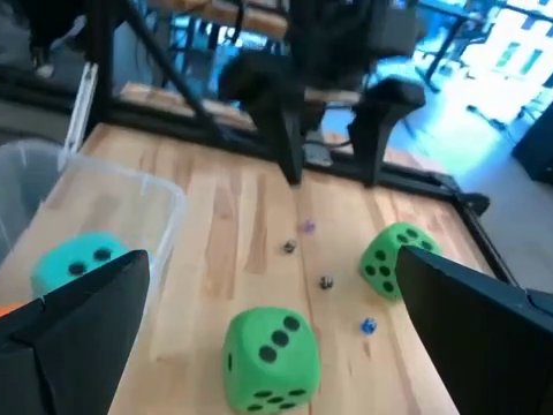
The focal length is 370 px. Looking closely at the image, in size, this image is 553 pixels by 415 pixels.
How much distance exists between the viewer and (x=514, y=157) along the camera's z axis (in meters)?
3.662

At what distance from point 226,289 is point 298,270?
116 millimetres

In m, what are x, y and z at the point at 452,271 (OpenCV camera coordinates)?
(0.041, 0.015, 0.091)

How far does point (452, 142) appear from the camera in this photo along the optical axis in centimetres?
351.9

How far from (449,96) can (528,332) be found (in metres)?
5.104

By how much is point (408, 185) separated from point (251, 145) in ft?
1.093

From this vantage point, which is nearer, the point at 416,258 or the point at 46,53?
the point at 416,258

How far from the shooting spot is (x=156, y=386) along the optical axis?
363 mm

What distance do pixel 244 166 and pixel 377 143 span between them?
1.247 ft

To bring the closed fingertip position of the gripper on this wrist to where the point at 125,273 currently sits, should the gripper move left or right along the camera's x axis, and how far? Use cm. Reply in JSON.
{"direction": "left", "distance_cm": 3.7}

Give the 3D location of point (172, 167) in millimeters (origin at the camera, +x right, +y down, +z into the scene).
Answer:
(-177, -68, 627)

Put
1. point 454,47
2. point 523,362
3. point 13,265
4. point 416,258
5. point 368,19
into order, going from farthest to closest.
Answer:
point 454,47 → point 13,265 → point 368,19 → point 416,258 → point 523,362

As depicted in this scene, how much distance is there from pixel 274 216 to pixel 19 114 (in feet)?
6.335

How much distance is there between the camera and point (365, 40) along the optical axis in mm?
272

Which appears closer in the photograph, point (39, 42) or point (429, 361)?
point (429, 361)

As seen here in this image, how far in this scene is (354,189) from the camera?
2.441ft

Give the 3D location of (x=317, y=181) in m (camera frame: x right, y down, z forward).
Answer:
(0.076, -0.050, 0.727)

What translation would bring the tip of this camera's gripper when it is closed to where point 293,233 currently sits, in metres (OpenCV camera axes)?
(0.023, 0.022, 0.484)

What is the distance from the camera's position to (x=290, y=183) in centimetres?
30.6

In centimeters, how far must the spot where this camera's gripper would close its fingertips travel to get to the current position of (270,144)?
21.3

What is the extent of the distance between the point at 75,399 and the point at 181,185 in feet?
1.816

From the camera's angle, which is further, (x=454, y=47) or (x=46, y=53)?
(x=454, y=47)

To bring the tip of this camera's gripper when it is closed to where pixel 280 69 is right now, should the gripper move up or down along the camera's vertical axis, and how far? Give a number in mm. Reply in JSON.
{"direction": "up", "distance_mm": 118}

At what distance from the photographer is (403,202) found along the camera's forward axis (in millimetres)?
763

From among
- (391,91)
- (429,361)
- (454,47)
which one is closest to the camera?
(391,91)

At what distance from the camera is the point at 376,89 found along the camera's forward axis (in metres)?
0.354

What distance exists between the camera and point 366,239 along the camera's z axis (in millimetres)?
638
